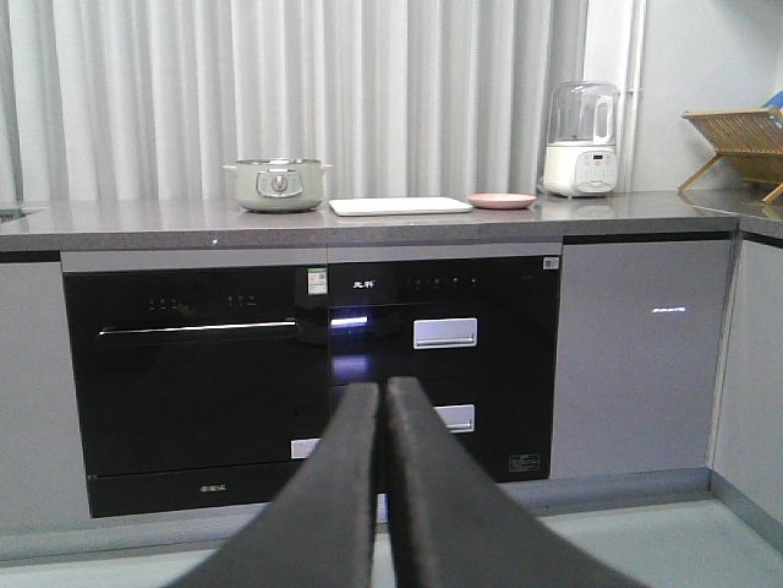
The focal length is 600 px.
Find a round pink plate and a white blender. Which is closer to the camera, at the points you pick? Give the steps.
Round pink plate: at (482, 201), depth ≈ 171.3 cm
White blender: at (580, 165), depth ≈ 189.7 cm
Comparison: 171.3 < 189.7
Closer to the camera: round pink plate
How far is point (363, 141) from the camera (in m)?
1.997
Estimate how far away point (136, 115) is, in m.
1.946
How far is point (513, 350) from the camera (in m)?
1.560
